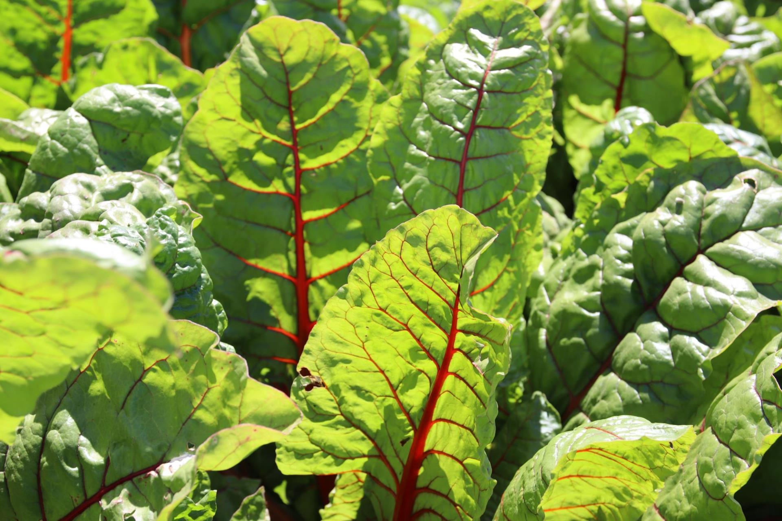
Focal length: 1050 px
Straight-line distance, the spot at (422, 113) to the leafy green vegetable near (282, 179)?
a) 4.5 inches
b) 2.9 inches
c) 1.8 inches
a
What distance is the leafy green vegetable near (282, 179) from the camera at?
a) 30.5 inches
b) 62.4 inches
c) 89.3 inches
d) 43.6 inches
a
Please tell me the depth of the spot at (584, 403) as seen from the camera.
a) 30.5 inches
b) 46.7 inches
a
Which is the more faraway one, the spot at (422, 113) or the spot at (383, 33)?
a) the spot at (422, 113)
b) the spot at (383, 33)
b
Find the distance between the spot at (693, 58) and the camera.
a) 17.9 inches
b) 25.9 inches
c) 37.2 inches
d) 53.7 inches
c
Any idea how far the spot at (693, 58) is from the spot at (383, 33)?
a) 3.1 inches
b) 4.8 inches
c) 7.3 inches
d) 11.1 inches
d
